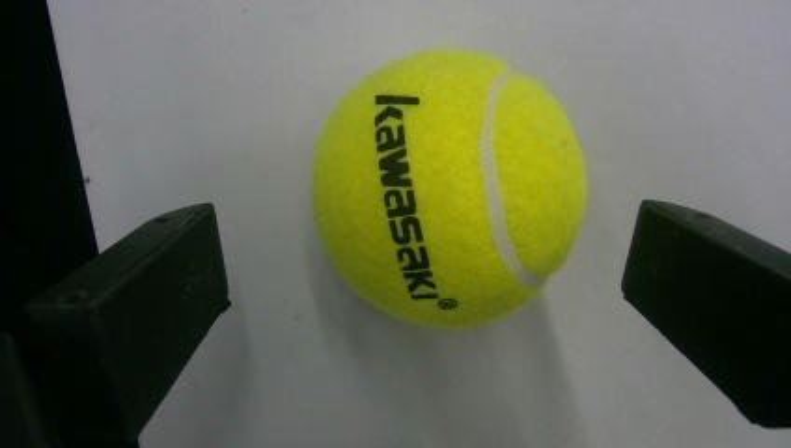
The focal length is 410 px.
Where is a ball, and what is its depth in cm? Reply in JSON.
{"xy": [448, 187], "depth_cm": 7.5}
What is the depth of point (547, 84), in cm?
14.6
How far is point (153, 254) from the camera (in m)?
0.068
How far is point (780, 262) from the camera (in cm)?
6.3
